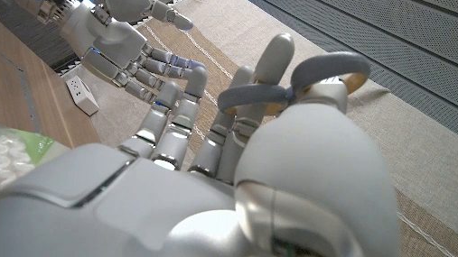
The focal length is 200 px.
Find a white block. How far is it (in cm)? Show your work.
Location: (79, 90)
Edge pixels: (71, 78), (92, 114)
Size in pixels = √((92 − 71)² + (114 − 78)²) = 42 px
Physical size ≈ 15.6 cm
Distance from the camera = focal length × physical size ÷ size in pixels = 200 × 15.6 ÷ 42 = 74.3 cm
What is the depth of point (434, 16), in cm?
100.2
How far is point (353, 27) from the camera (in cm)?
134.7
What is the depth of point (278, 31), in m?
0.834
